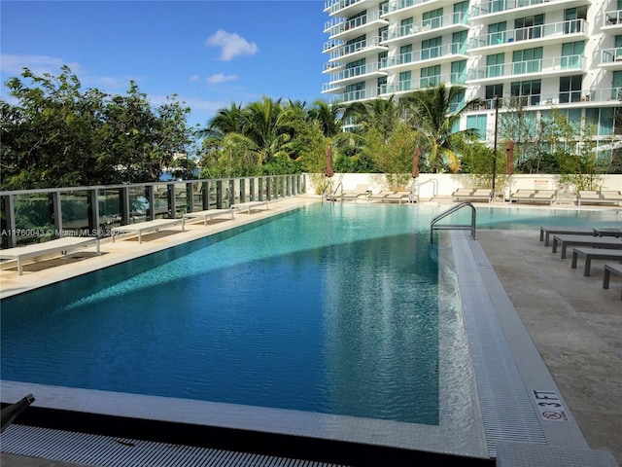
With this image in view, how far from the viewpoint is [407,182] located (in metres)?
25.3

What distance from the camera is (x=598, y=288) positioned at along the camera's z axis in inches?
266

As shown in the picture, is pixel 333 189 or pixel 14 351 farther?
pixel 333 189

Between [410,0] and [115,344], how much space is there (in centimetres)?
4377

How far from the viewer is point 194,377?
4.45 metres

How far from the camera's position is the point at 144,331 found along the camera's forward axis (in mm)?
5746

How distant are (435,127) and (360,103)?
353 inches

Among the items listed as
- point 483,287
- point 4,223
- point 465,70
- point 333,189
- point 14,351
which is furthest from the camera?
point 465,70

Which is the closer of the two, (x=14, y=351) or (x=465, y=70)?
(x=14, y=351)

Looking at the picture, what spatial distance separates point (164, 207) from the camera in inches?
534

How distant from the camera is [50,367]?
473 cm

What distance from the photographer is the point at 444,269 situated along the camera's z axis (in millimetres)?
8750

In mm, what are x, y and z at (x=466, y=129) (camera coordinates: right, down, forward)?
(10406, -6905, 34312)

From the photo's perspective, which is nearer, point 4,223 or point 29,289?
point 29,289

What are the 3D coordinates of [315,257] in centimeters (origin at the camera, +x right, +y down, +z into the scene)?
(9, 47, 1015)

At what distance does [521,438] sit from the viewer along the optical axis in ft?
10.2

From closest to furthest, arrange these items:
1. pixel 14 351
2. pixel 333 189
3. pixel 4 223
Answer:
pixel 14 351 < pixel 4 223 < pixel 333 189

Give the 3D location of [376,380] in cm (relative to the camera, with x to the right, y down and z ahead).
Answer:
(56, 125, 437)

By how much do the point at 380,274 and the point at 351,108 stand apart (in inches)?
1314

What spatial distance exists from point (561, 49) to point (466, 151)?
1472 centimetres

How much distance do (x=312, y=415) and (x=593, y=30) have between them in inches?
1476

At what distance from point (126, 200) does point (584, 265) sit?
30.8ft

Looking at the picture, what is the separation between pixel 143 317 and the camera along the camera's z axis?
626 cm
